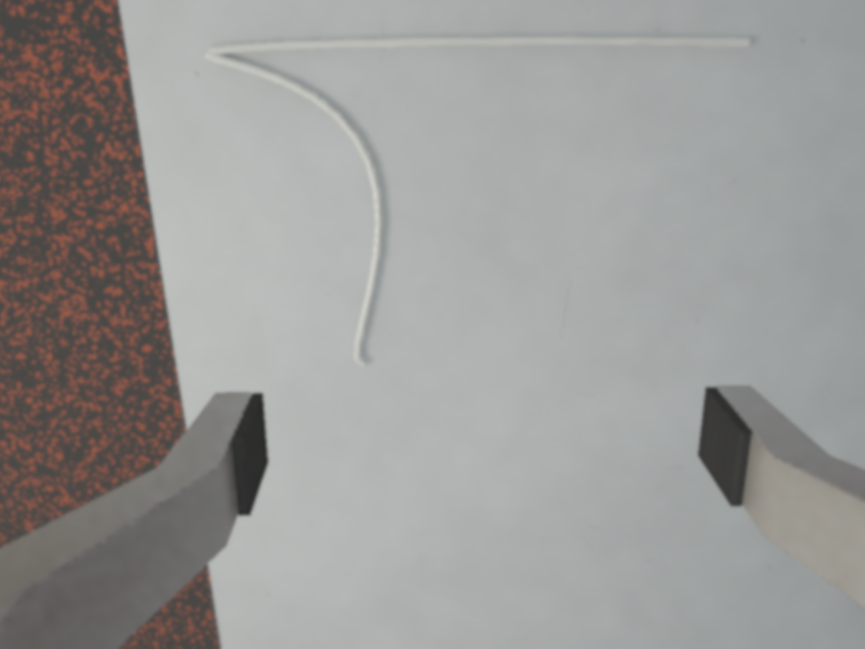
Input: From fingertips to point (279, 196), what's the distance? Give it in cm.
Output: 24.4
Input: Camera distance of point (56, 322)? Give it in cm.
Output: 36.4
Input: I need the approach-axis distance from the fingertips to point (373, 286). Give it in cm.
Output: 22.8
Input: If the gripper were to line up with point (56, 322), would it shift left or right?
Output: left
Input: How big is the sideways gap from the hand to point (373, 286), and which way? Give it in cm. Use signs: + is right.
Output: -3.0
